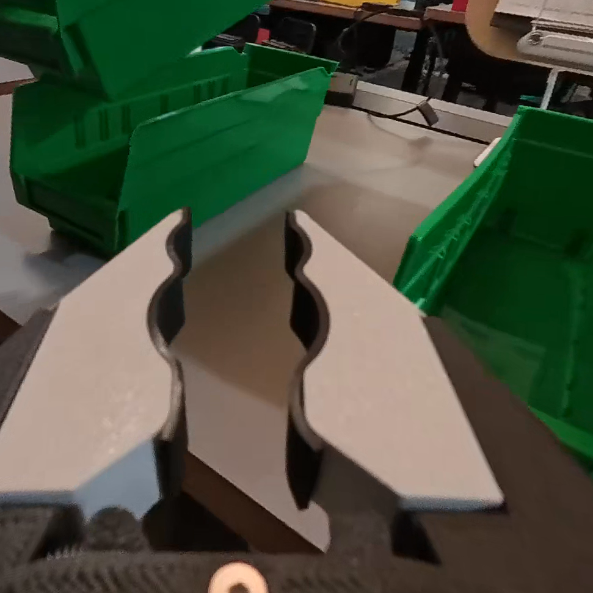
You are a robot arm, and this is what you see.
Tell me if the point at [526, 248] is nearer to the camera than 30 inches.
Yes.
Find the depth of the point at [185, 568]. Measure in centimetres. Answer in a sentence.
From the viewpoint of this photo, the point at [185, 568] is 5.4 centimetres away.
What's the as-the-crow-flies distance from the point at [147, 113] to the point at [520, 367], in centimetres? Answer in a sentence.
The vector from the point at [147, 113] to the point at [520, 367] has a length of 33.0 centimetres.
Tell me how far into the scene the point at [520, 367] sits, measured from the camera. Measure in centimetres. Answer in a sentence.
Seen from the camera, the point at [520, 367] lies at a depth of 30.7 centimetres.
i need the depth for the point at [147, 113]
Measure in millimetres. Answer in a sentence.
In camera coordinates, the point at [147, 113] has a depth of 389 millimetres.
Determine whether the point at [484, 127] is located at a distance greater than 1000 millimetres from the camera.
No.
